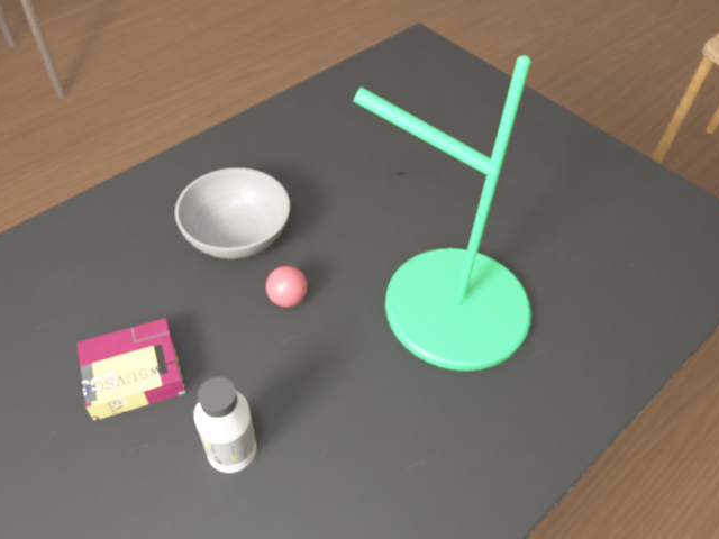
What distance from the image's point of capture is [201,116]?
211.0 centimetres

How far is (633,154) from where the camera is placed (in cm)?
87.9

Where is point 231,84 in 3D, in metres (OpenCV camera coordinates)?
(-0.432, -0.626, 2.219)

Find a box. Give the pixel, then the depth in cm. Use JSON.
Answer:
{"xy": [129, 368], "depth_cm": 61.7}

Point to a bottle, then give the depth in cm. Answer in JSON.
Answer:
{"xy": [225, 425], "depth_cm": 52.5}

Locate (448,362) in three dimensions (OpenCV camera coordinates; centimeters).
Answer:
(8.8, 9.2, 65.4)

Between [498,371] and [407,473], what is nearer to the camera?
[407,473]

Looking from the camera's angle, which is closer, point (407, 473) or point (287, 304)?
point (407, 473)

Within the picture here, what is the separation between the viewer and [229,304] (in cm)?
70.1

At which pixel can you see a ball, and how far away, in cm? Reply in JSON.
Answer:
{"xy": [287, 286], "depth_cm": 67.1}

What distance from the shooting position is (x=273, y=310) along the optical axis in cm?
69.9

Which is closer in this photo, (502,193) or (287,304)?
(287,304)

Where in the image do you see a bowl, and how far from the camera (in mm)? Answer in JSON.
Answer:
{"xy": [233, 212], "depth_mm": 778}

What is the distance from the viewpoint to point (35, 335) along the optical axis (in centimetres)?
66.7

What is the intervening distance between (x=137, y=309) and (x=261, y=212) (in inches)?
7.15

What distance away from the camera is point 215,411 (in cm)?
51.0

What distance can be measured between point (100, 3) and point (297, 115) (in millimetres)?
2009

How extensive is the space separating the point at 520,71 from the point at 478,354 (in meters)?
0.29

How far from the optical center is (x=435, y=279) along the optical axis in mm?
716

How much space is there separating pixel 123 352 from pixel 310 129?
15.95 inches

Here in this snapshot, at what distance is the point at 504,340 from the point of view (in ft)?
2.20
